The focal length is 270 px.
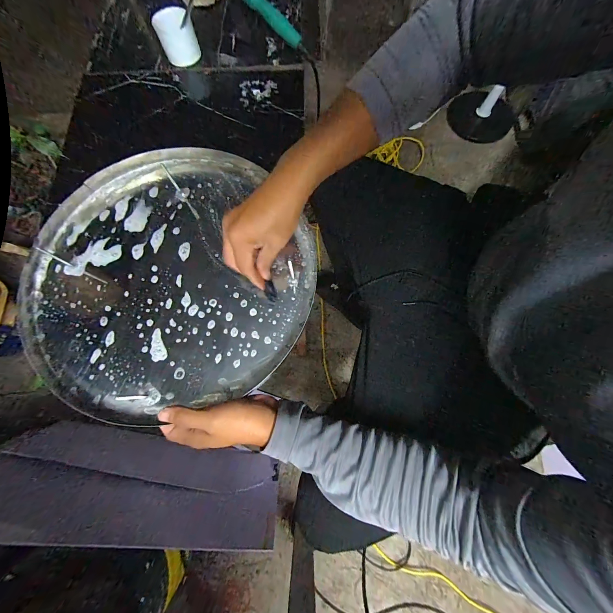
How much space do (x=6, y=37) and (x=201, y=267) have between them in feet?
3.668

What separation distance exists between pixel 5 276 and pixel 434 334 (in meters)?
1.058

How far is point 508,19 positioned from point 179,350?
0.474 m

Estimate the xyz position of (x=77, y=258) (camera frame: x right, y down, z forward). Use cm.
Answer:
(-33.9, -7.1, 39.8)

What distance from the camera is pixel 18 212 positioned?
0.845 m

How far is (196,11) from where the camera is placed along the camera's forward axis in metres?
0.551

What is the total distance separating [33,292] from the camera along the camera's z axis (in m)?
0.385

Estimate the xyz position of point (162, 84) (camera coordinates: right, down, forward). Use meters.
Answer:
(-0.263, -0.406, 0.491)

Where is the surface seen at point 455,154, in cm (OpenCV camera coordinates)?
(16.9, -17.3, 30.5)

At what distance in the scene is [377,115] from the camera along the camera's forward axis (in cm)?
29.7

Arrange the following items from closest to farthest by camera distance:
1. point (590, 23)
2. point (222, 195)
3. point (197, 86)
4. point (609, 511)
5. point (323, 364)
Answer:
point (609, 511) < point (590, 23) < point (222, 195) < point (197, 86) < point (323, 364)

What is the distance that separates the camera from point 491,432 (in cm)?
36.3

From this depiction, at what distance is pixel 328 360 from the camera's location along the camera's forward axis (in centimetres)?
94.3

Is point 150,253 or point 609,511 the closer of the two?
point 609,511

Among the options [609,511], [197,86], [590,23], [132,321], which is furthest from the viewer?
[197,86]

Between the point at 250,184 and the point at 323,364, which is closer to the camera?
the point at 250,184

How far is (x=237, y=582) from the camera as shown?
76.1cm

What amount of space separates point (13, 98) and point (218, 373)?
1273mm

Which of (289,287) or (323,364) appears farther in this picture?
(323,364)

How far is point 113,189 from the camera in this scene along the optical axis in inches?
16.77

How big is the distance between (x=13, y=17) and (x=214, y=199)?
101.6 cm

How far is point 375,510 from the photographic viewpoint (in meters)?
0.290

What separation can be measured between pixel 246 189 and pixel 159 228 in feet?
0.483
